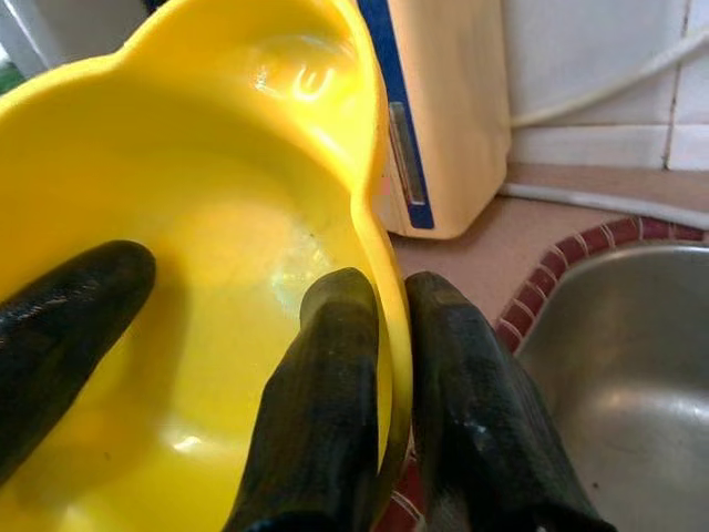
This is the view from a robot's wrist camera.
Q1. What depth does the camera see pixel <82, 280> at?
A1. roughly 106 mm

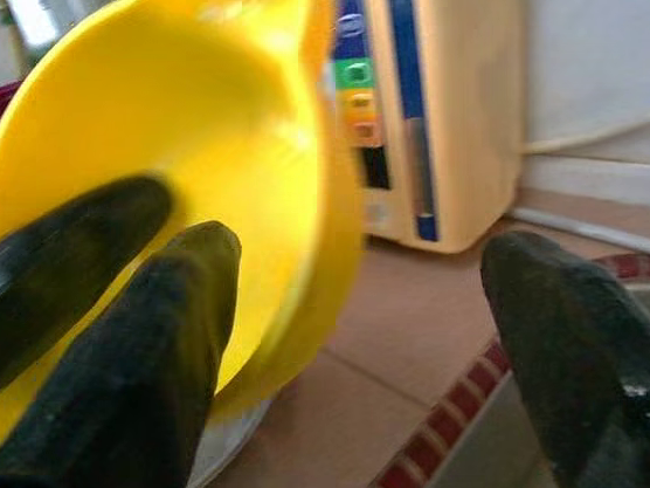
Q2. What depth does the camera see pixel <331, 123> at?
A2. roughly 95 mm

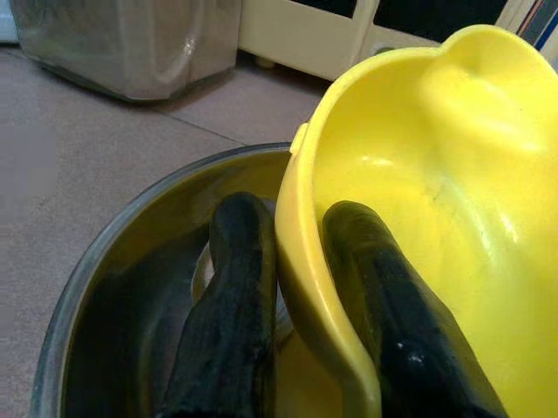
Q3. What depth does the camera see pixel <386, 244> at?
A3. roughly 75 mm

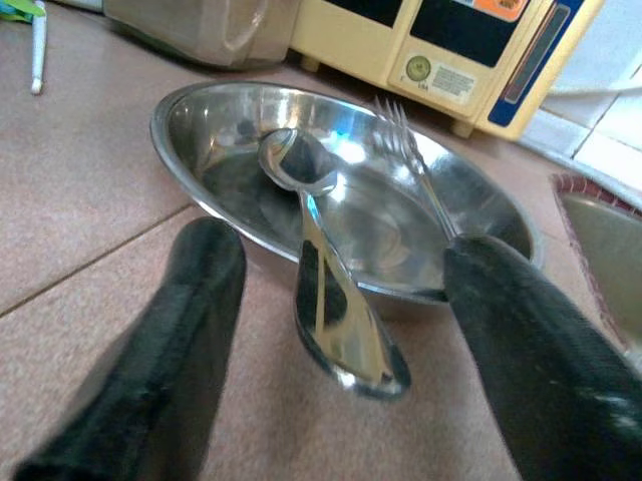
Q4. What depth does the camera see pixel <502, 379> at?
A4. roughly 76 mm

